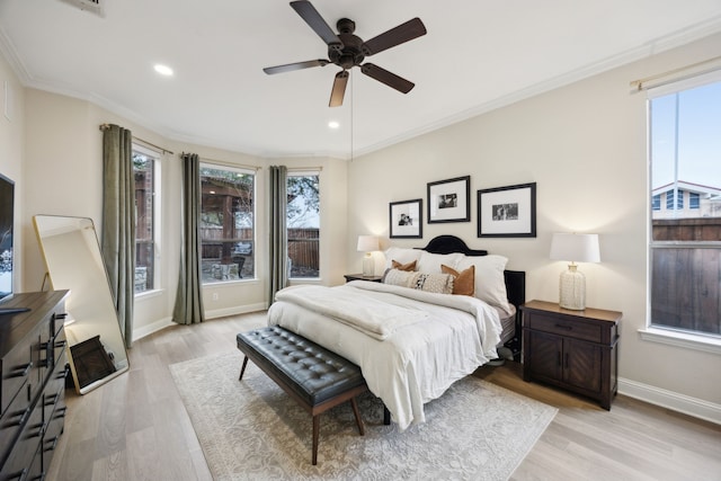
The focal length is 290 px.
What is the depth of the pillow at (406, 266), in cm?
374.4
